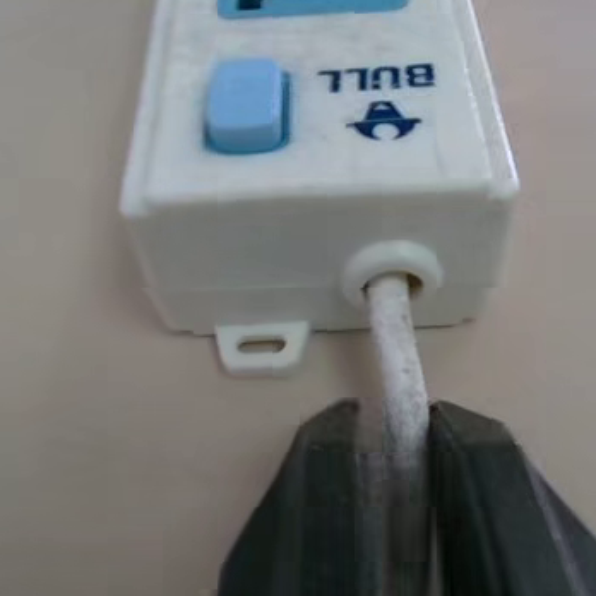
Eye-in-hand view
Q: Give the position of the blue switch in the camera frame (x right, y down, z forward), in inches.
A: -0.5, -1.8, 4.2
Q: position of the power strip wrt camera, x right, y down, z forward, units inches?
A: 0.0, -1.4, 4.1
